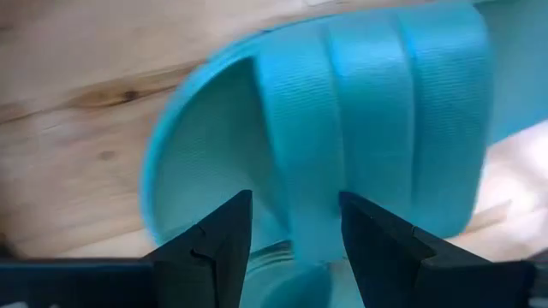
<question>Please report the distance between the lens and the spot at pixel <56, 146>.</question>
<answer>0.109 meters</answer>
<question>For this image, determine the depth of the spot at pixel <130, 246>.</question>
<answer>0.144 meters</answer>
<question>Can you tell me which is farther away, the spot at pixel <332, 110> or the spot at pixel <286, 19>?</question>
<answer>the spot at pixel <286, 19></answer>
